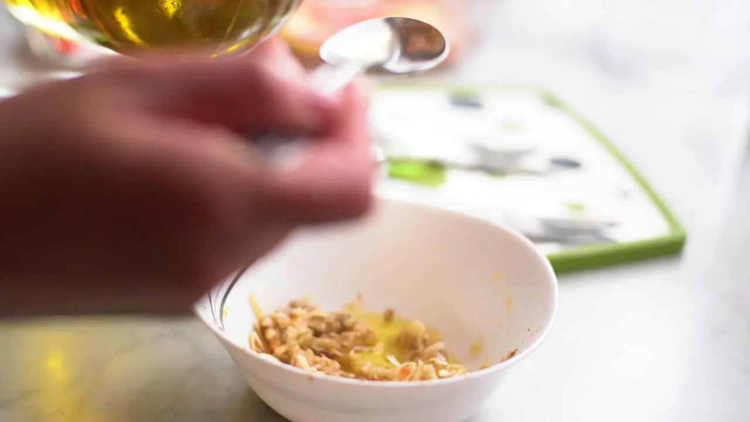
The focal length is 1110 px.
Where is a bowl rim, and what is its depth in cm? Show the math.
Location: (422, 382)
Opposite edges: (227, 346), (556, 286)
Apparent size = √((556 − 227)² + (346 − 286)²) = 334 px
Actual size ≈ 10.6 cm
Distance = focal length × actual size / apparent size = 1110 × 10.6 / 334 = 35.2 cm
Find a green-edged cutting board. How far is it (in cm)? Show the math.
Location: (522, 170)
Opposite edges: (374, 103), (682, 242)
Apparent size = √((682 − 374)² + (242 − 103)²) = 338 px
Actual size ≈ 16.3 cm
Distance = focal length × actual size / apparent size = 1110 × 16.3 / 338 = 53.5 cm
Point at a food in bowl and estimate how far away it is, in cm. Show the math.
Location: (351, 342)
Opposite edges: (254, 326), (467, 369)
Apparent size = √((467 − 254)² + (369 − 326)²) = 217 px
Actual size ≈ 7.9 cm
Distance = focal length × actual size / apparent size = 1110 × 7.9 / 217 = 40.4 cm
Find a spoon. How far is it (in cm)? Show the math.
Location: (365, 56)
Opposite edges: (256, 142), (426, 23)
Apparent size = √((426 − 256)² + (142 − 23)²) = 208 px
Actual size ≈ 7.9 cm
Distance = focal length × actual size / apparent size = 1110 × 7.9 / 208 = 42.2 cm
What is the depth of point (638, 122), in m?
0.630
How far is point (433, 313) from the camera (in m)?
0.428
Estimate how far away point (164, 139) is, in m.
0.275
